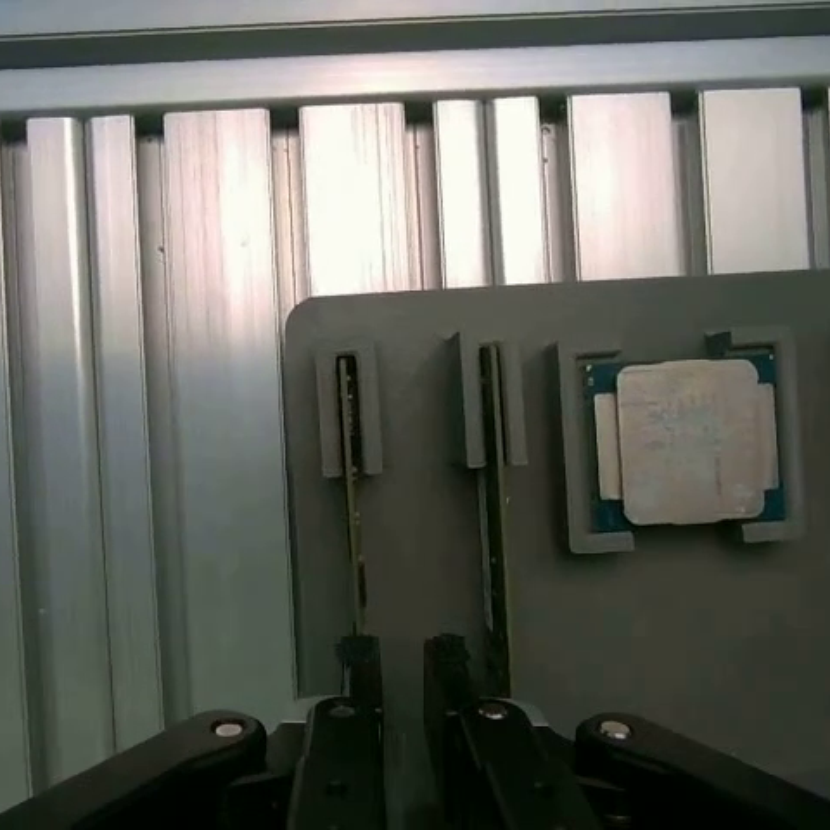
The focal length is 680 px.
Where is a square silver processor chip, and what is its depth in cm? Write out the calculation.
Location: (690, 415)
Edges: (691, 360), (701, 522)
Apparent size = sqrt((701 - 691)**2 + (522 - 360)**2) = 162 px
Actual size ~ 4.3 cm
Distance = focal length * actual size / apparent size = 680 * 4.3 / 162 = 18.0 cm
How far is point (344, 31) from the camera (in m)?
0.202
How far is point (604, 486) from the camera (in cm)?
18.1
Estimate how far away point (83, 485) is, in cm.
19.8
